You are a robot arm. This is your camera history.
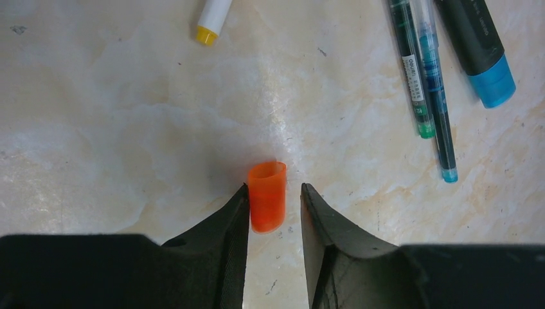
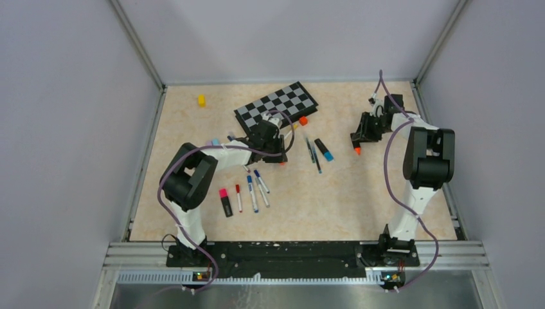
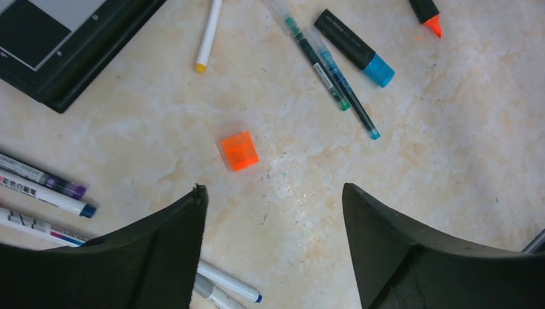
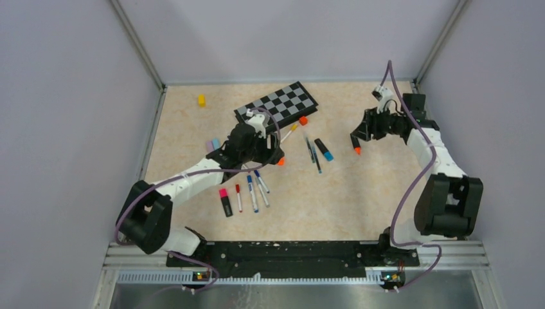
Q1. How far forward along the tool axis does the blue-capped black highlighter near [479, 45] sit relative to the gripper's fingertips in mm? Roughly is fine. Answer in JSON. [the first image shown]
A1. {"result_mm": 82}

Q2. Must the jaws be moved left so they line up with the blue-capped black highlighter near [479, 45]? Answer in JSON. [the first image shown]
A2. {"result": false}

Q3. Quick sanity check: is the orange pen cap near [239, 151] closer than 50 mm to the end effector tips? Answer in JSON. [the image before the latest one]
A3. {"result": false}

